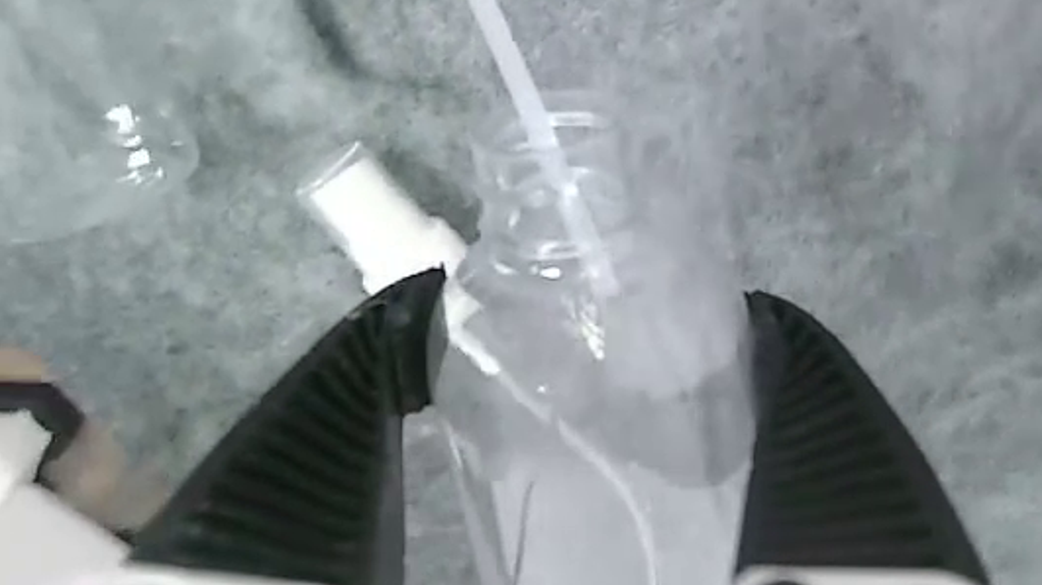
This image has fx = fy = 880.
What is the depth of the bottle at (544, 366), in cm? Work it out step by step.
True span ≈ 4.3 cm
Edges: (434, 366), (746, 366)
Span in pixels = 746 - 434 = 312 px
Distance = focal length · true span / span in pixels = 880 · 4.3 / 312 = 12.1 cm
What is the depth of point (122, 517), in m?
0.240
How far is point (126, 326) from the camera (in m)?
0.215
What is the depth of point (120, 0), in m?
0.181
